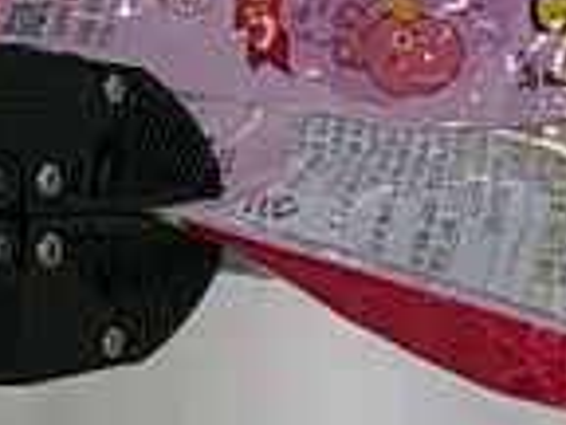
- checking depth order, point [56, 407] or point [324, 336] nearer the camera?
- Point [56, 407]
- How far off is point [284, 308] from whoever took this picture?
- Approx. 47.8 cm
- what is distance of point [139, 419] to the camera
- Approx. 39.4 cm
- What is the depth value of point [375, 407]?
- Approx. 44.5 cm
- So how far away from us is point [430, 371] in this picture?
- Approx. 48.0 cm
- Looking at this photo, what's the depth of point [528, 407]?
- Approx. 48.6 cm
